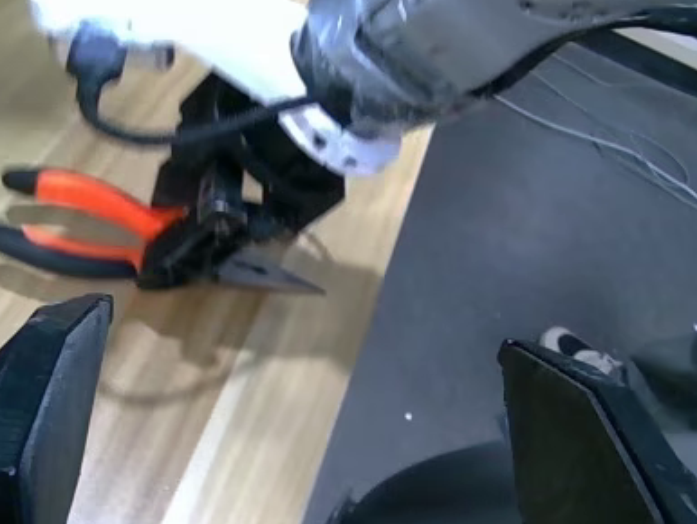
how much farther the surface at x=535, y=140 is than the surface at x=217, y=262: 1190mm
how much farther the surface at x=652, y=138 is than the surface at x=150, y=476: 1375mm
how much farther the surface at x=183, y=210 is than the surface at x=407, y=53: 62mm
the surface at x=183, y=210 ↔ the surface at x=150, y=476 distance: 111mm
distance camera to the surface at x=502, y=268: 1259mm
